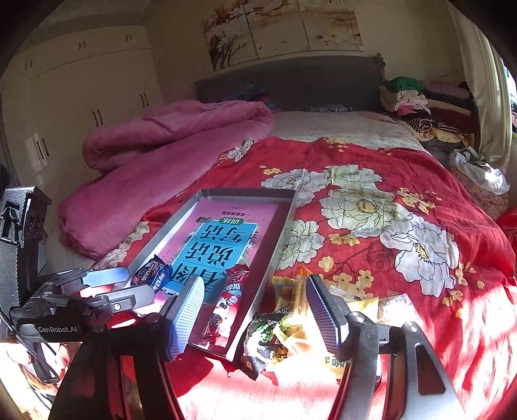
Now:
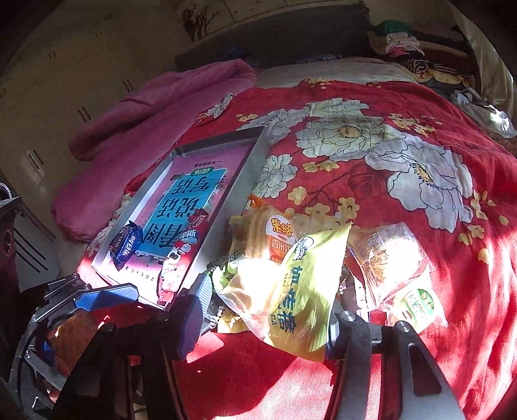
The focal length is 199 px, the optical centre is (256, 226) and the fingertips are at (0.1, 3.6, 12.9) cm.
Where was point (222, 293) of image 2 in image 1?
[285, 342]
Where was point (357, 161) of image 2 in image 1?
[374, 239]
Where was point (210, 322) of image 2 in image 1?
[265, 363]
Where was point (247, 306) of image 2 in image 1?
[305, 352]
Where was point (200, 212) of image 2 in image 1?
[241, 267]
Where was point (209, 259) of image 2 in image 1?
[254, 311]
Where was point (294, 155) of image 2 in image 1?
[320, 224]
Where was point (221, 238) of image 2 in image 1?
[262, 293]
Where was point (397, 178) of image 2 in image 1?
[402, 256]
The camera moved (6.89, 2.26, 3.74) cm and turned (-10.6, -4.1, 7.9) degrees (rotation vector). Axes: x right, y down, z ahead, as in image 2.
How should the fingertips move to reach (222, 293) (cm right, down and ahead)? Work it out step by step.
Match in image 1: (285, 342)
Lens distortion: too large to triangulate
Depth by eye ~ 12.1 cm
Right of the camera ~ -2.2 cm
Down from the camera ~ 4.3 cm
From the fingertips = (right, down, depth) - fingertips = (-2.2, 4.3, 12.1) - (0.1, 3.6, 12.9) = (-2.3, 0.7, -0.8) cm
Is that point where the fingertips would close? maybe
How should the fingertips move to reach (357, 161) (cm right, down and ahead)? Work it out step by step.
Match in image 1: (374, 239)
Lens distortion: too large to triangulate
Depth by eye ~ 19.5 cm
Right of the camera ~ 11.5 cm
Down from the camera ~ -7.3 cm
From the fingertips = (right, down, depth) - fingertips = (11.5, -7.3, 19.5) - (0.1, 3.6, 12.9) = (11.4, -10.9, 6.6) cm
Is that point where the fingertips would close? no
